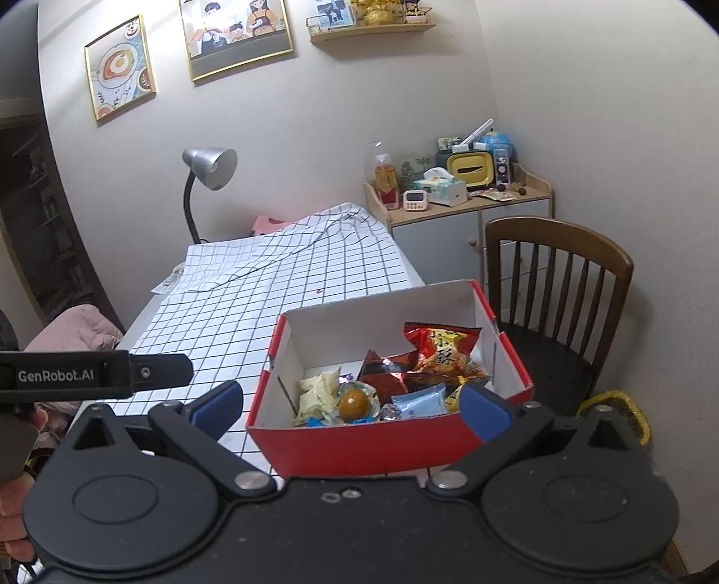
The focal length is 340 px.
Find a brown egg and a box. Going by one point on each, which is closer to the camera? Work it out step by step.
Brown egg: pixel (353, 408), depth ≈ 39.7 cm
Box: pixel (315, 339), depth ≈ 49.4 cm
Depths: 39.7 < 49.4
Answer: brown egg
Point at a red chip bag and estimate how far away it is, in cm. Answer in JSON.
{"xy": [445, 347], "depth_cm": 37.7}
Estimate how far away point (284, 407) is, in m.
0.403
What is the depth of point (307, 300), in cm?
71.6
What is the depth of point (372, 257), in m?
0.836
